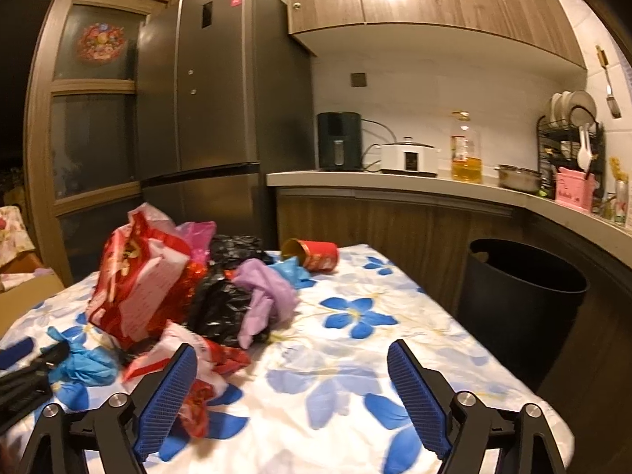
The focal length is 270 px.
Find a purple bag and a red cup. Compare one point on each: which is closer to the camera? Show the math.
Purple bag: at (267, 294), depth ≈ 28.3 cm
Red cup: at (311, 254), depth ≈ 41.4 cm
Depths: 28.3 < 41.4
Answer: purple bag
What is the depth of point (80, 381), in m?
0.187
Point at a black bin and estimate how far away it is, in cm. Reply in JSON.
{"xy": [519, 299], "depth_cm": 23.0}
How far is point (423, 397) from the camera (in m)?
0.075
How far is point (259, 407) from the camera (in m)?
0.203
